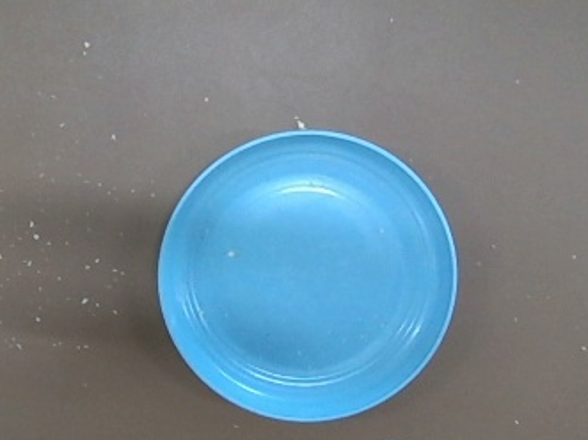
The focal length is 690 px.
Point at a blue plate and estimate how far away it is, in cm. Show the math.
Pixel: (308, 252)
Edge pixels: (158, 276), (455, 276)
Size in the image = 455 - 158 = 297 px
Real size ≈ 19.9 cm
Distance from the camera = focal length × real size / size in the image = 690 × 19.9 / 297 = 46.2 cm
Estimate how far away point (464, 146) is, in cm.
47.5
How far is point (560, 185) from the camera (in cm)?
47.7
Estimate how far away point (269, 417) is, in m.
0.471
